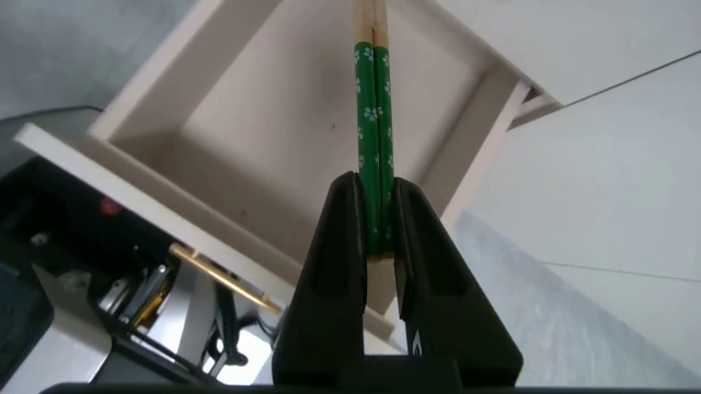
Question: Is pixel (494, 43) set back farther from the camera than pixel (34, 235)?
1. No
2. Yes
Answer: 1. No

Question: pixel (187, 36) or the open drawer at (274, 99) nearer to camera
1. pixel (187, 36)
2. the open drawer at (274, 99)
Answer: 1. pixel (187, 36)

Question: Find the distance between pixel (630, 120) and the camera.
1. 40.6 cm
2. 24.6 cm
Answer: 1. 40.6 cm

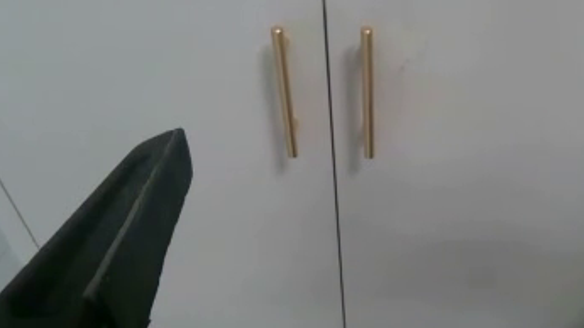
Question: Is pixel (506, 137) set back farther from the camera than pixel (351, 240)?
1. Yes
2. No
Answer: 2. No

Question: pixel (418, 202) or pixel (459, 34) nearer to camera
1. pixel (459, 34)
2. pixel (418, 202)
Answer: 1. pixel (459, 34)

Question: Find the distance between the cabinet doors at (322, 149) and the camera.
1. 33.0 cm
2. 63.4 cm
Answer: 2. 63.4 cm

